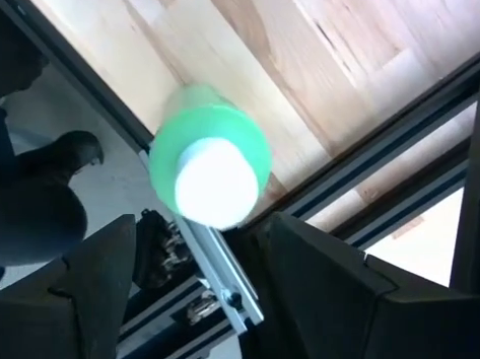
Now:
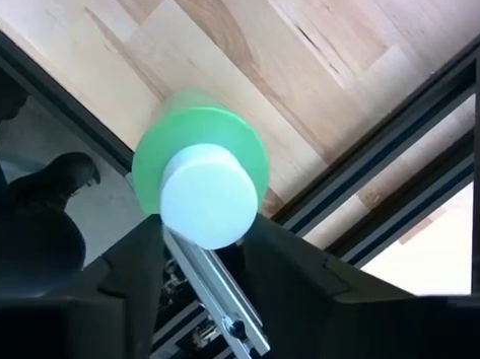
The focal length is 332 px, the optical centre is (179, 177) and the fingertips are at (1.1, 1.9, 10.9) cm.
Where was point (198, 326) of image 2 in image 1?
[192, 302]
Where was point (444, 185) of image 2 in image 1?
[439, 186]
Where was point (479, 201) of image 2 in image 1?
[466, 210]
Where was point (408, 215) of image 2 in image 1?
[402, 212]
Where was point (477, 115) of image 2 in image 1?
[476, 122]
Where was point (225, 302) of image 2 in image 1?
[226, 275]
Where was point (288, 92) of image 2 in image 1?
[301, 86]
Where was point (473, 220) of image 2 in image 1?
[458, 228]
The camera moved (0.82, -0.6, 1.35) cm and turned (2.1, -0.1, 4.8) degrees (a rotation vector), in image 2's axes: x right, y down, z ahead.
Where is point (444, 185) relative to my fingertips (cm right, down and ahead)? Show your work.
Same point in image 1: (439, 186)
Lens distortion: small
Corrected for the turn = (439, 186) rotated by (-2.1, 0.1, -4.8) degrees = (440, 176)
Shift in y = 176 - 185 = -9 px, too small to triangulate
Depth ~ 24.7 cm
Right of the camera ~ 20.0 cm
Down from the camera ~ 0.6 cm
From the fingertips = (right, down, depth) - fingertips = (20.0, 0.6, 24.7) - (1.1, 1.9, 10.9) = (18.9, -1.3, 13.8) cm
Between the fingers? no
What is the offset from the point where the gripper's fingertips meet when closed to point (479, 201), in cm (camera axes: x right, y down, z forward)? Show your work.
Same point in image 1: (466, 210)
Lens distortion: small
Corrected for the turn = (466, 210) rotated by (-2.1, 0.1, -4.8) degrees = (470, 198)
Shift in x = 470 - 479 = -9 px, too small to triangulate
Depth ~ 14.5 cm
Right of the camera ~ 13.3 cm
Down from the camera ~ 1.1 cm
From the fingertips = (right, down, depth) - fingertips = (13.3, 1.1, 14.5) - (1.1, 1.9, 10.9) = (12.2, -0.8, 3.6) cm
Between the fingers? no
